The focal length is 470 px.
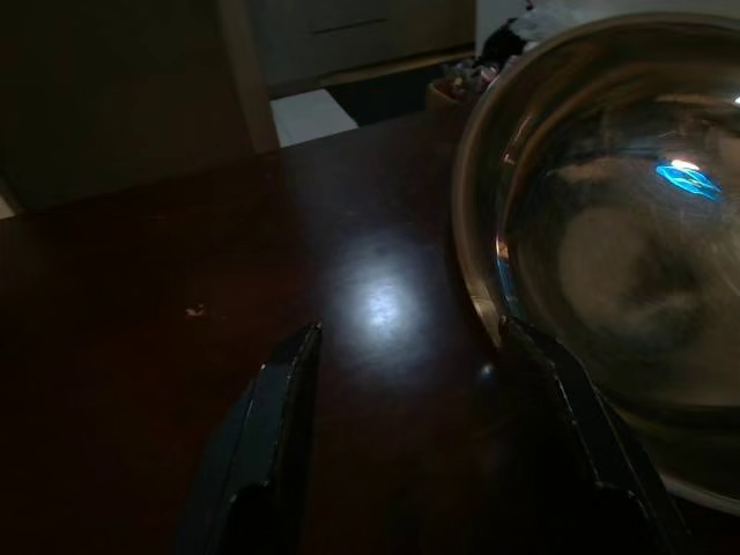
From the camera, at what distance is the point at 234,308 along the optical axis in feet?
1.156

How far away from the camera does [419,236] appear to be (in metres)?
0.399

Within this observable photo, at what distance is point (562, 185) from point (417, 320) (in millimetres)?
164

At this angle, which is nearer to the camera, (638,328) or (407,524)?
(638,328)

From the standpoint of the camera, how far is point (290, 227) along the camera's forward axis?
43.2 centimetres

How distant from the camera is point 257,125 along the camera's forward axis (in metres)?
0.942

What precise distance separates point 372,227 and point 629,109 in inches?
10.46

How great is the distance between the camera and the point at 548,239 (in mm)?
169

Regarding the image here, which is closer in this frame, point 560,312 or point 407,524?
point 560,312

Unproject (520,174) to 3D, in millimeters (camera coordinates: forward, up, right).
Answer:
(162, 34, 51)

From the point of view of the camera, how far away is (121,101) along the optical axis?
865 mm

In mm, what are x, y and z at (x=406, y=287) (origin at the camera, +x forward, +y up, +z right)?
(348, -10, 25)

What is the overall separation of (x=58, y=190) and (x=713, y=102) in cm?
103.1

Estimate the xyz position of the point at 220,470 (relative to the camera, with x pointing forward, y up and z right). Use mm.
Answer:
(69, -29, -22)

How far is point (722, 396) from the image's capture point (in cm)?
14.5

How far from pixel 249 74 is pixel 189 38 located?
0.117 m

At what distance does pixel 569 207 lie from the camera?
17.4 cm

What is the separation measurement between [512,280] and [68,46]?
3.165 ft

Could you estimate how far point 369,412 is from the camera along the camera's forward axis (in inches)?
10.53

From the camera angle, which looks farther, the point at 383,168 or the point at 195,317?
the point at 383,168

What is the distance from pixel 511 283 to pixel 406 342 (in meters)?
0.156

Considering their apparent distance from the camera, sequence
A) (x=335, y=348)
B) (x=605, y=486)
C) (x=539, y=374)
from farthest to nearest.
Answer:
(x=335, y=348) → (x=539, y=374) → (x=605, y=486)

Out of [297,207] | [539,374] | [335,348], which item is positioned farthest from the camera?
[297,207]
